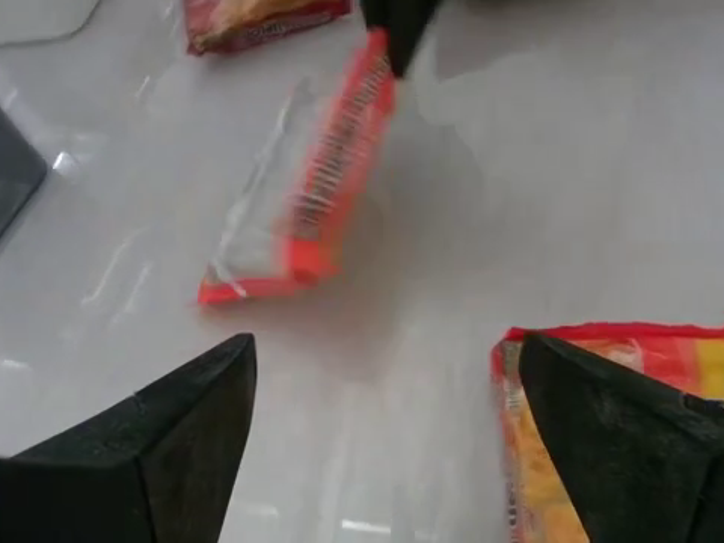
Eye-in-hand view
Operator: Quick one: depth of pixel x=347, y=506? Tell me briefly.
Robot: Close to 21.2 centimetres.
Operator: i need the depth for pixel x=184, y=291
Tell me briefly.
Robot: Somewhere near 28.6 centimetres.
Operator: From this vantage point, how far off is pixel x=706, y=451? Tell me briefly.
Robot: Roughly 6.0 centimetres from the viewpoint.
